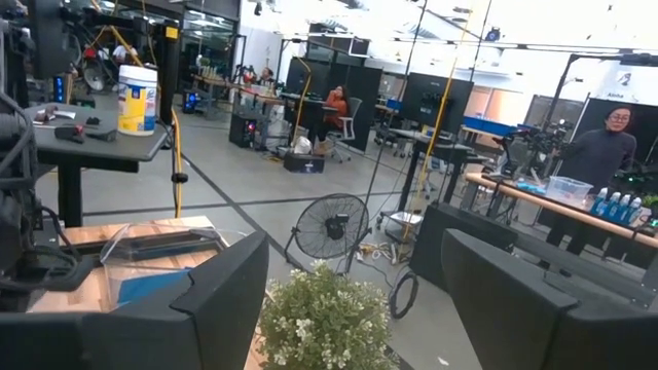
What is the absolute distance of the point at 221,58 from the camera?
18.081 feet

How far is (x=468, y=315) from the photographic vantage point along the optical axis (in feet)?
0.29

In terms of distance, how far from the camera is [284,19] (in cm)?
535.0

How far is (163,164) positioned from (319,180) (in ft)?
6.14

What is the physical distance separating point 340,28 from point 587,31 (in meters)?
3.31

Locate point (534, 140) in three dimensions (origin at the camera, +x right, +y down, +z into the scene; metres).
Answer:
(1.689, -0.378, 2.676)

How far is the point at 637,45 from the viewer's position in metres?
3.71

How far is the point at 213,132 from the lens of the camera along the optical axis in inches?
223.78

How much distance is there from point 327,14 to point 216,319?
231.97 inches

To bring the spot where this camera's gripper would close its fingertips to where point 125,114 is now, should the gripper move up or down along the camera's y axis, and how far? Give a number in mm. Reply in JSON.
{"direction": "up", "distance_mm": 250}

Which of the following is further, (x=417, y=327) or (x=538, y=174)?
(x=538, y=174)

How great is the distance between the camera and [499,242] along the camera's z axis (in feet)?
7.12

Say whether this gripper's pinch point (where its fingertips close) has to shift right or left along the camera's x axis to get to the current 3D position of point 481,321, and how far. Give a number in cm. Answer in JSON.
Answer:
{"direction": "right", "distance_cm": 2.9}

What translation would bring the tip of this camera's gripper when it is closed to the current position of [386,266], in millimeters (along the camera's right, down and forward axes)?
(457, 605, 2482)

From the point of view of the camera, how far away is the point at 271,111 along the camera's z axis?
535.4cm

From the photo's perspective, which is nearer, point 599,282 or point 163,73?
point 163,73

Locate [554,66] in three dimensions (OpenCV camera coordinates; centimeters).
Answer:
(308.5, -162.8, 443.6)

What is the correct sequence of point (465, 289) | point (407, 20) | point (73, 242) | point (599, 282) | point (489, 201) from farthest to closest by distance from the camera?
point (407, 20)
point (489, 201)
point (599, 282)
point (73, 242)
point (465, 289)

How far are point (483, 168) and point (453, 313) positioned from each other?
1.22 meters

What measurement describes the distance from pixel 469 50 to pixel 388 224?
10.636 feet

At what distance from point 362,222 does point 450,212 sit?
2.081 feet

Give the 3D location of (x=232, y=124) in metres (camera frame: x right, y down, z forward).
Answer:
(-1.456, -0.967, 5.180)

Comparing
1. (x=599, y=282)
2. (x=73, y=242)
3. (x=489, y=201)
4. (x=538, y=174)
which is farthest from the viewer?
(x=489, y=201)

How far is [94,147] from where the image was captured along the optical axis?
90.8 cm

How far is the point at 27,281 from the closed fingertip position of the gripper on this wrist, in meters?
0.47

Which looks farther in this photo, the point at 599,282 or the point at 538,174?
the point at 538,174

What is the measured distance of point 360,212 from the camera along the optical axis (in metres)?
2.31
